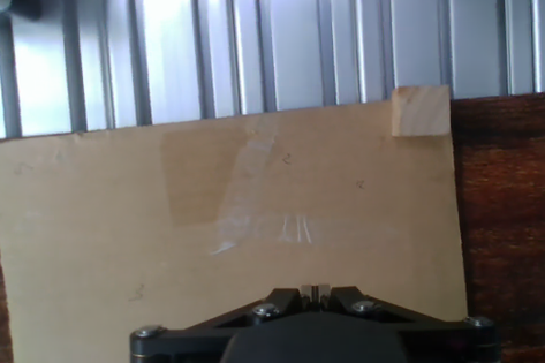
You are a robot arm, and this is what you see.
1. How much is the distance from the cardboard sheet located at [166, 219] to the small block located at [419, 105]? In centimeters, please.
17
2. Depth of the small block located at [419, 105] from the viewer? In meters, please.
0.31
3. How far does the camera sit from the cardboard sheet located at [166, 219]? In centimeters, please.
32
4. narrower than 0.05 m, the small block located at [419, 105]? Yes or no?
Yes.
